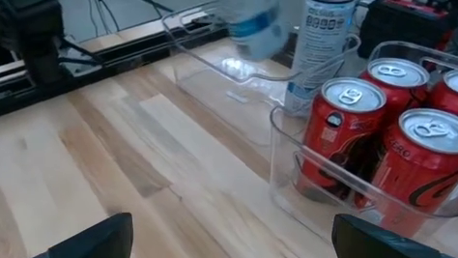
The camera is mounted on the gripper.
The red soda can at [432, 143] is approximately 6.4 centimetres in width.
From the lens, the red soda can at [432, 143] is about 22.9 centimetres away.
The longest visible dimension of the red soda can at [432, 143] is 9.6 centimetres.
